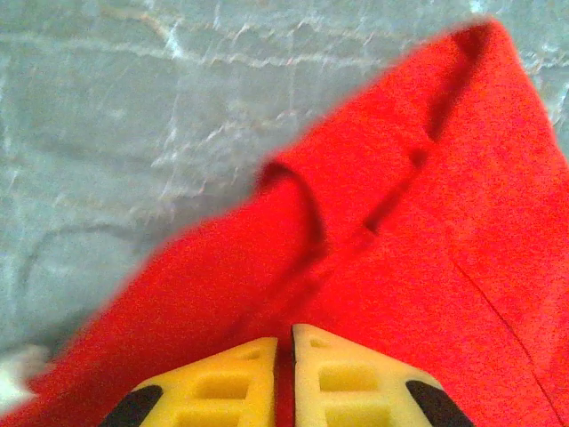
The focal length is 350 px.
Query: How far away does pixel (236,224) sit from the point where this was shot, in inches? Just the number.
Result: 4.2
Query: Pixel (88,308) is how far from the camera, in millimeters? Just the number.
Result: 91
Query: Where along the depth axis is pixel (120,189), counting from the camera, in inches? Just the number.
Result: 3.7
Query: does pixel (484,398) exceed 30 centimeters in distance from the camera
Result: no
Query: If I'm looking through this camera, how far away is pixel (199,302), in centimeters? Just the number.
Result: 10.3
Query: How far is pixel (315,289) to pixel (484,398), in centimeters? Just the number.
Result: 7.8
